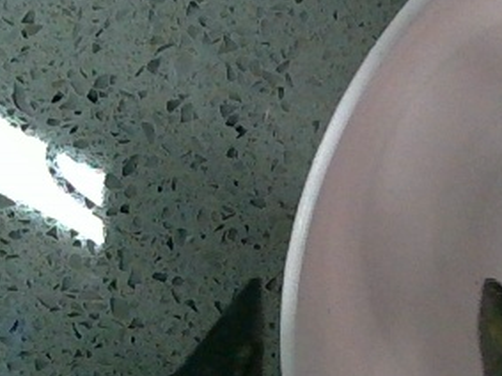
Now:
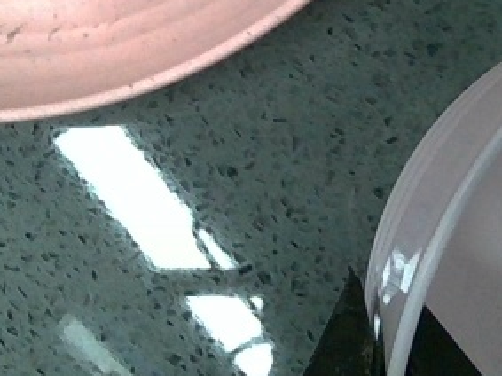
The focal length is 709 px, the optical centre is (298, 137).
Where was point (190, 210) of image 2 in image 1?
out of view
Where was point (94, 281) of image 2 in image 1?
out of view
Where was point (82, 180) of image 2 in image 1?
out of view
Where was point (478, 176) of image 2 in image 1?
moved
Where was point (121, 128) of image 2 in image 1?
out of view
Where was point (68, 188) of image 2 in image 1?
out of view
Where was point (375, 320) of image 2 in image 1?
on the gripper
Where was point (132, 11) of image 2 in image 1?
out of view
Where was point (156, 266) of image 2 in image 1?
out of view
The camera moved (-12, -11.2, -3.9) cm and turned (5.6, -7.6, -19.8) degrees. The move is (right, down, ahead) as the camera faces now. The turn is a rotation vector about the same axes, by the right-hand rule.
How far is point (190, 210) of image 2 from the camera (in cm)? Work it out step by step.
Same point in image 1: out of view, so can't triangulate
Depth ≈ 17.2 cm
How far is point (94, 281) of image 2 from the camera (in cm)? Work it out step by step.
Same point in image 1: out of view, so can't triangulate
Depth ≈ 17.2 cm
